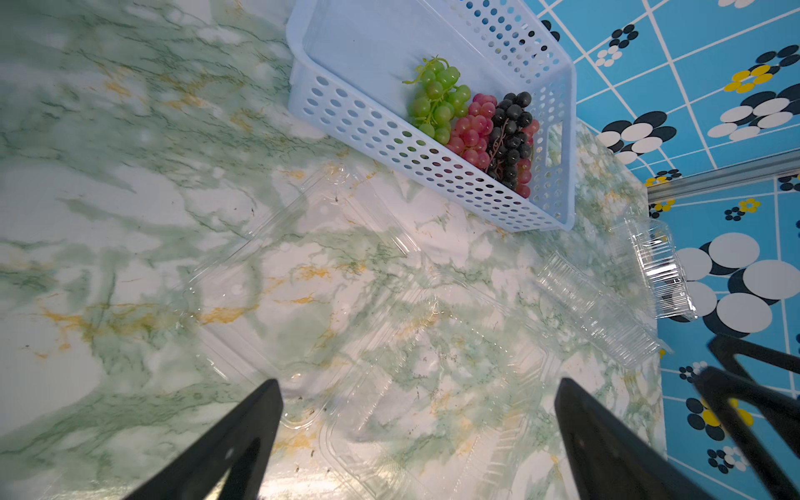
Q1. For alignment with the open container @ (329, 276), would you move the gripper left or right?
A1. Left, no doubt.

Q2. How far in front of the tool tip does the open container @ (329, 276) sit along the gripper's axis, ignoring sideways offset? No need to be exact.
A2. 6in forward.

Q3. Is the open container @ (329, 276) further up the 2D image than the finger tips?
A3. Yes.

